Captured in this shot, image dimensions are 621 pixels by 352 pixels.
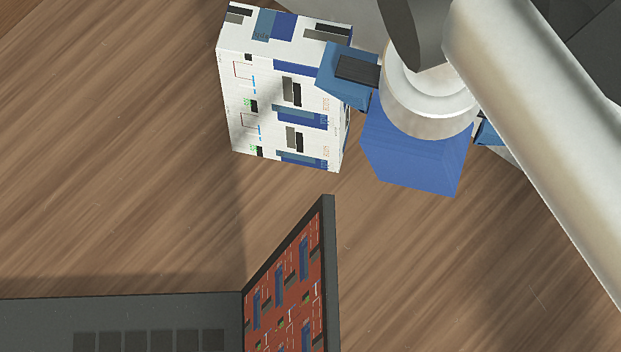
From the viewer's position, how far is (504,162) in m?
1.044

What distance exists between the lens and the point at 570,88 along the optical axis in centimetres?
56.6

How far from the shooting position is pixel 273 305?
0.904 m

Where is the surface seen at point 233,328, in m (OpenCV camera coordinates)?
(-0.057, 0.112, 0.983)

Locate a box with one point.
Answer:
(281,86)

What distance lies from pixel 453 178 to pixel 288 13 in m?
0.160

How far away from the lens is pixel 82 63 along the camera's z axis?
1083mm

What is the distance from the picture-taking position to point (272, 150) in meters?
1.031

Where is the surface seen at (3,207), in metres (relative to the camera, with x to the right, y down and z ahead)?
(-0.239, 0.024, 1.035)

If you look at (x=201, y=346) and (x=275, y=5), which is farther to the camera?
(x=275, y=5)

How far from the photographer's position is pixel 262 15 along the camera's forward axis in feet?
2.961

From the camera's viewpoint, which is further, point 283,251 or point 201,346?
point 201,346

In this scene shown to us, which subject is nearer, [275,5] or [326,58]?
[326,58]

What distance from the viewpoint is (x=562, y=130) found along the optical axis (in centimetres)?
55.5

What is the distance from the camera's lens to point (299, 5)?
1078 millimetres

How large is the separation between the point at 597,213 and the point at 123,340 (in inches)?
20.70

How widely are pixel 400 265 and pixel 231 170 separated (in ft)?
0.500

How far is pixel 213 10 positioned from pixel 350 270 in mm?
252
